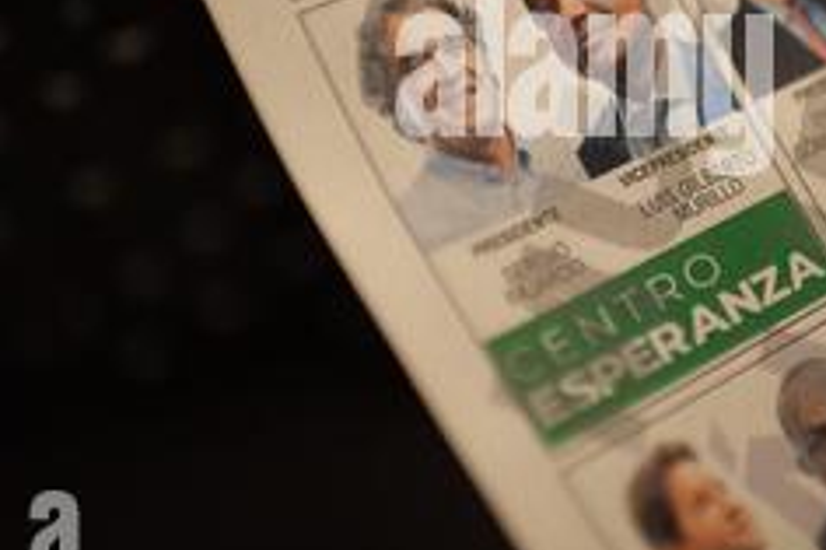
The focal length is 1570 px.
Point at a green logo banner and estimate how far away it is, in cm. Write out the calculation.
Location: (666, 320)
Edge pixels: (516, 394), (817, 239)
Apparent size = sqrt((817 - 516)^2 + (394 - 239)^2) = 339 px
True size ≈ 4.1 cm
Depth = focal length * true size / apparent size = 1570 * 4.1 / 339 = 19.0 cm
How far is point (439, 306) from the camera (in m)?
0.18
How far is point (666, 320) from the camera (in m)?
0.19
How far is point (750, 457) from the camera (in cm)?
18.8
